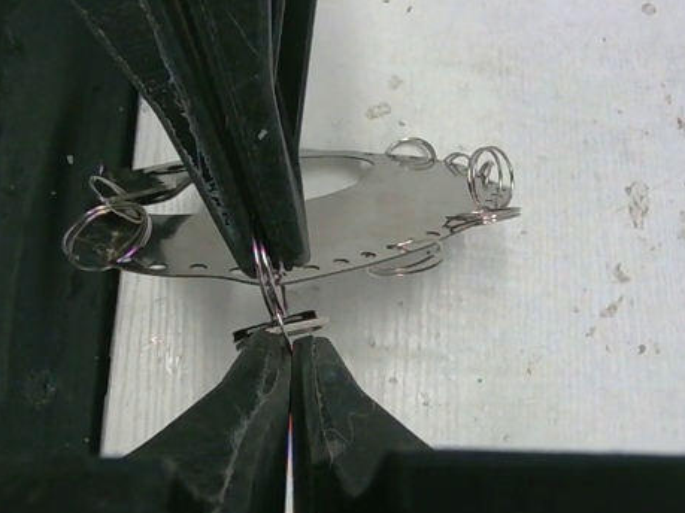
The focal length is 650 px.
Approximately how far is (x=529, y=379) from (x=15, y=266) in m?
0.221

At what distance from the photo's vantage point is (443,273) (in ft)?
0.926

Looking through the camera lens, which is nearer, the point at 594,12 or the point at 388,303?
the point at 388,303

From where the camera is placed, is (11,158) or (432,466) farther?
(11,158)

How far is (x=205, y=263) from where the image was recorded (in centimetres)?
17.6

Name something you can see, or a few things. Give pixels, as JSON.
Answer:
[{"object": "key", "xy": [279, 325]}, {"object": "keyring", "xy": [346, 221]}]

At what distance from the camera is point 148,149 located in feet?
0.937

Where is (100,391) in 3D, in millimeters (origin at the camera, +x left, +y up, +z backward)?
(99, -55, -258)

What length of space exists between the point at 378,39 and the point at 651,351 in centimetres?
18.5

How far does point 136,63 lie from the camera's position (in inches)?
4.53

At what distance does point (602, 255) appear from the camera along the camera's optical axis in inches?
11.44

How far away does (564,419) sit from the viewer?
271 millimetres

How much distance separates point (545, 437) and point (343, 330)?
0.306ft

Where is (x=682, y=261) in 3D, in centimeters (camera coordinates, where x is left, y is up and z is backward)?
(-14.9, -0.2, -29.3)

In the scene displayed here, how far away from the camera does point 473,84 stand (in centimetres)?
30.7

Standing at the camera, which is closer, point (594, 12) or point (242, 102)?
point (242, 102)

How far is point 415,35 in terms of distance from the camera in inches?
12.22
